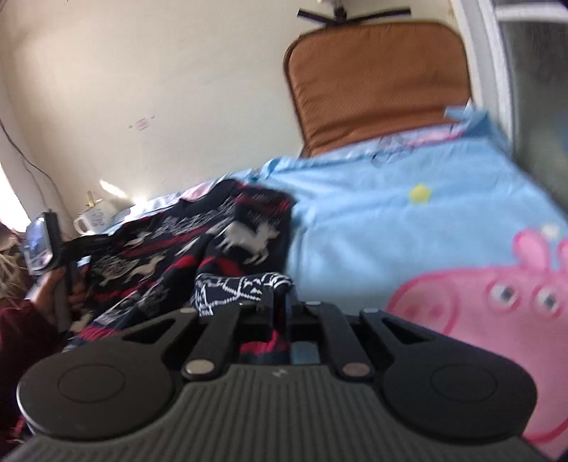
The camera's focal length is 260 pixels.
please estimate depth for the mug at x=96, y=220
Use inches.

Approximately 25.1 inches.

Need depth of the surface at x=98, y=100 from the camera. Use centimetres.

Approximately 50.7 centimetres.

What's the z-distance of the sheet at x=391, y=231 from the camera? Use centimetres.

Approximately 23.8 centimetres.

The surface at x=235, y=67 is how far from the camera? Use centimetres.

Approximately 43.7 centimetres.

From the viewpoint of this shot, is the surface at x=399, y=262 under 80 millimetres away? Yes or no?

No.

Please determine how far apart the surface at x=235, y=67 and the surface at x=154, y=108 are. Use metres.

Approximately 0.214 metres.

